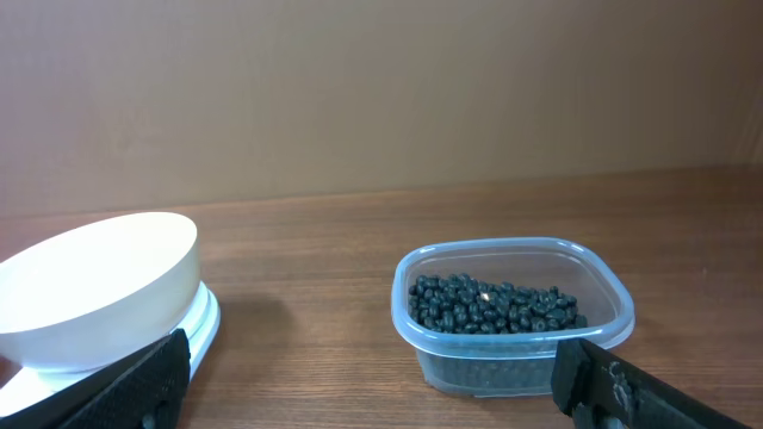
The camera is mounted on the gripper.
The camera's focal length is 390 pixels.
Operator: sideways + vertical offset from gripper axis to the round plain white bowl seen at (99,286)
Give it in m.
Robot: 0.270m left, 0.146m down
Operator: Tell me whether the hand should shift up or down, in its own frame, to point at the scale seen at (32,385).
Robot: Down
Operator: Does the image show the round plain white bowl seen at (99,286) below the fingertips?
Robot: No
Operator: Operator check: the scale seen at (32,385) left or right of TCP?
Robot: Left
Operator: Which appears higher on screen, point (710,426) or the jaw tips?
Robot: The jaw tips
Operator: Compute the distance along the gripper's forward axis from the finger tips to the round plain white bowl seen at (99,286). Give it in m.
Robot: 0.234m
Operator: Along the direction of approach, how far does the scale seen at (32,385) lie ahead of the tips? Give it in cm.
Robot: 15.1cm
